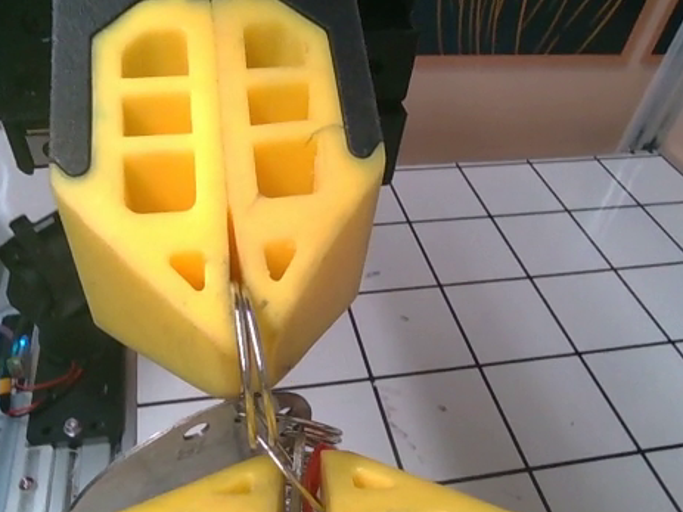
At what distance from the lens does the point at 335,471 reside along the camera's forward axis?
80 mm

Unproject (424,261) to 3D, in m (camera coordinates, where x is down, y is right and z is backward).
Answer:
(0.007, 0.086, -0.626)

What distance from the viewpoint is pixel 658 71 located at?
0.842 meters

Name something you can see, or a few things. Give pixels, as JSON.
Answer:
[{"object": "keyring", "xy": [244, 353]}]

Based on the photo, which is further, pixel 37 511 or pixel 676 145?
pixel 676 145

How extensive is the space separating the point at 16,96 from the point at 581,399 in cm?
51.0

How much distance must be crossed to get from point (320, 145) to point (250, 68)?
0.074ft

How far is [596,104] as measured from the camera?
0.856 meters

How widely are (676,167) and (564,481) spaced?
556 mm

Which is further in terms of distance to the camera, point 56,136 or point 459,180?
point 459,180

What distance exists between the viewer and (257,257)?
0.082 m

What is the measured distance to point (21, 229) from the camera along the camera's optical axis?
36.9 cm

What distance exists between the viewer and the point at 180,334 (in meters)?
0.083

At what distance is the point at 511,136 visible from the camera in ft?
2.787

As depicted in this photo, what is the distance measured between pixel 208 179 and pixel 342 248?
0.075ft

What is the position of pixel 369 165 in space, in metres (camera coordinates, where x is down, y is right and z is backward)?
(-0.014, 0.004, -0.092)

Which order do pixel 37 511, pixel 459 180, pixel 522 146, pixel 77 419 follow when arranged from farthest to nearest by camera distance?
pixel 522 146 > pixel 459 180 > pixel 77 419 > pixel 37 511

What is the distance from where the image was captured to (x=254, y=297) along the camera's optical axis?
0.264 feet
